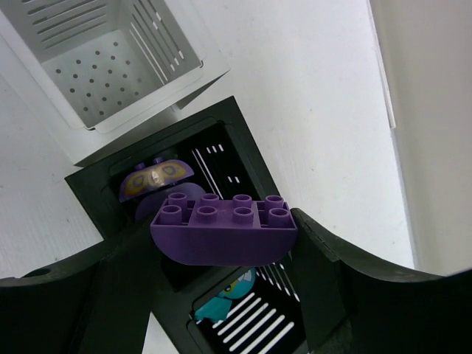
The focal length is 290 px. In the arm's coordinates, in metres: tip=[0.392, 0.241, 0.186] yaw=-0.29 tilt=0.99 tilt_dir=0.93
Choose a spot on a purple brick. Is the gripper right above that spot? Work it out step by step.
Purple brick: at (222, 231)
Going straight down, the gripper lands at: (227, 216)
Offset right in the image ≈ -0.011 m
Offset up in the image ≈ -0.003 m
Image right, in the arm's axes = (cos(yaw), sin(yaw)) = (cos(-0.29), sin(-0.29)) = (0.958, -0.286)
Image up, in the arm's axes = (-sin(yaw), cos(yaw)) = (0.286, 0.958)
Move = offset right × image right + offset up × image up = -0.011 × (0.958, -0.286) + (-0.003) × (0.286, 0.958) = (-0.011, 0.000) m
Goal = tip + move = (0.392, 0.241) + (-0.011, 0.000) = (0.381, 0.241) m
Distance to move = √((-0.011)² + 0.000²) = 0.011 m
Lined up (within 0.02 m)? 0.011 < 0.02, so yes
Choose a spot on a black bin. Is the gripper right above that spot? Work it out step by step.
Black bin: at (96, 172)
Going straight down, the gripper lands at: (227, 216)
Offset right in the image ≈ -0.059 m
Offset up in the image ≈ 0.024 m
Image right, in the arm's axes = (cos(yaw), sin(yaw)) = (cos(-0.29), sin(-0.29)) = (0.958, -0.286)
Image up, in the arm's axes = (-sin(yaw), cos(yaw)) = (0.286, 0.958)
Move = offset right × image right + offset up × image up = -0.059 × (0.958, -0.286) + 0.024 × (0.286, 0.958) = (-0.050, 0.040) m
Goal = tip + move = (0.392, 0.241) + (-0.050, 0.040) = (0.342, 0.281) m
Distance to move = √((-0.050)² + 0.040²) = 0.064 m
Lined up (within 0.02 m)? 0.064 ≥ 0.02, so no
